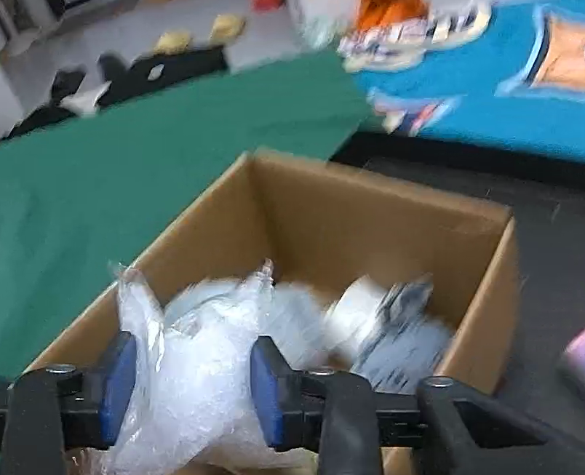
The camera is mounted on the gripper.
<question>Which is at less depth: pixel 28,46 or pixel 495,233?</question>
<answer>Pixel 495,233</answer>
<question>Which is at less depth: pixel 345,418 or pixel 124,199?</question>
<answer>Pixel 345,418</answer>
<question>Which is at less depth: pixel 394,403 or pixel 12,2?</question>
<answer>Pixel 394,403</answer>
<question>Straight-line distance, pixel 124,199 to pixel 28,46? [cm] Round it.</question>
<answer>285 cm</answer>
<question>Is the camera more than 90 cm away from pixel 286,36?</question>
<answer>Yes</answer>
<question>Distance, pixel 394,403 to pixel 495,233? [cm] Round it.</question>
<answer>15 cm</answer>
